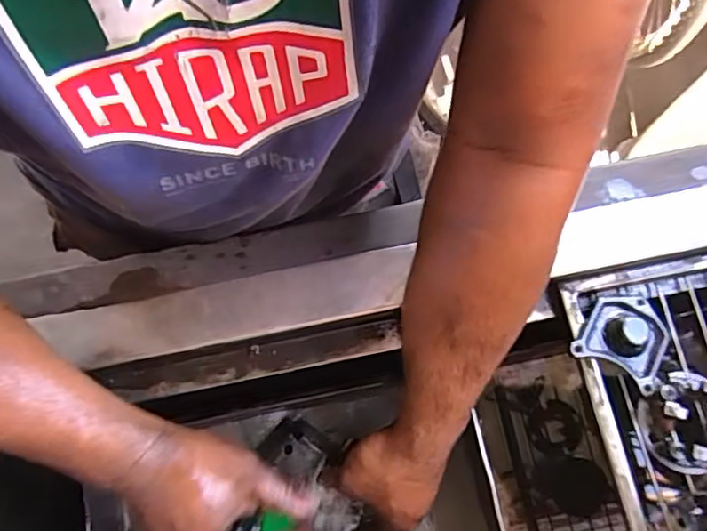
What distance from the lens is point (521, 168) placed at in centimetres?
34.5

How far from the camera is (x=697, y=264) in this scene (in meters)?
0.489

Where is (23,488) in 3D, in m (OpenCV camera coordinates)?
(-0.277, 0.187, 0.527)

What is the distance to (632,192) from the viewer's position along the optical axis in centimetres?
49.4

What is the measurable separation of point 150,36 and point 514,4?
166 mm

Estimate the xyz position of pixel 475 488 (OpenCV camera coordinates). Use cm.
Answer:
(11.7, 21.3, 58.3)

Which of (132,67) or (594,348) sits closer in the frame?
(132,67)

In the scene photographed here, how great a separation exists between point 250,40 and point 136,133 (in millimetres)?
80

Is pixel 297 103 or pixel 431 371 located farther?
pixel 431 371

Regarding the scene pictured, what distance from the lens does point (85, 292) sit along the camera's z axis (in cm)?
48.7

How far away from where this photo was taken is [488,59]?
32.0 centimetres

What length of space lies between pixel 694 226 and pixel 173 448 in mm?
700

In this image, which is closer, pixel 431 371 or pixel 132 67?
pixel 132 67

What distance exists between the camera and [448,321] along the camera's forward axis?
41.0 cm

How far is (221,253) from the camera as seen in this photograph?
48.8 cm

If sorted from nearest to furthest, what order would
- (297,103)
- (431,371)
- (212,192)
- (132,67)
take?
(132,67) < (297,103) < (212,192) < (431,371)

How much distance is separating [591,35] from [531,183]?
0.089m

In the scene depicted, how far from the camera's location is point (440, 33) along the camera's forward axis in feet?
0.968

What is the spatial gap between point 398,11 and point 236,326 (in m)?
0.276

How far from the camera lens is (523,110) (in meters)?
0.321

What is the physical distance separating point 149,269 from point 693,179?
1.450ft

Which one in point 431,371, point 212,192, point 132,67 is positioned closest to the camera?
point 132,67

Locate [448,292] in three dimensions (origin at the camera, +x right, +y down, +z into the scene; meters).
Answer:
(0.063, 0.018, 0.403)
